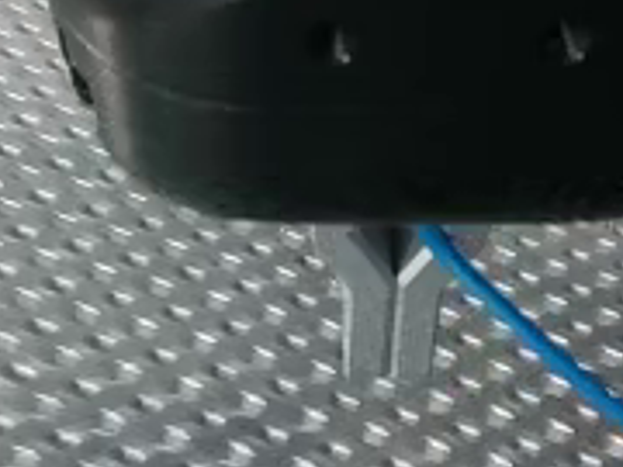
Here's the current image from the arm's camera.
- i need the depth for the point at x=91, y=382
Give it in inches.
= 12.9
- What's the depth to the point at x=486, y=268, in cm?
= 40.0
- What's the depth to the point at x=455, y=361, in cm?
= 36.0
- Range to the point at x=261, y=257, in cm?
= 38.3
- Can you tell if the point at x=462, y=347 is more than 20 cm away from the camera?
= Yes
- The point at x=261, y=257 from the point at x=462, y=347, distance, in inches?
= 3.1
